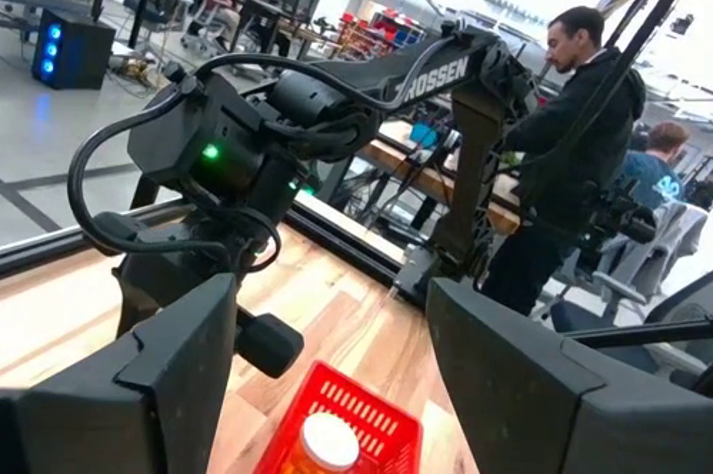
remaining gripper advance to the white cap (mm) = 173
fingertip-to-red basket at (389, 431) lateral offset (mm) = 74 to the right
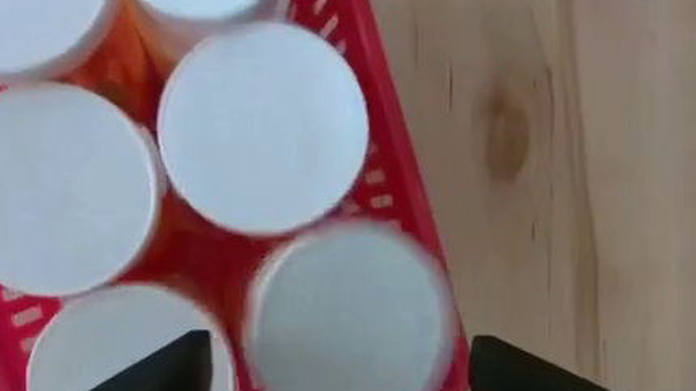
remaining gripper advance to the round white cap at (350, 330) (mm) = 6
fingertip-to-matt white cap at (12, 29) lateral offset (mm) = 68 to the left
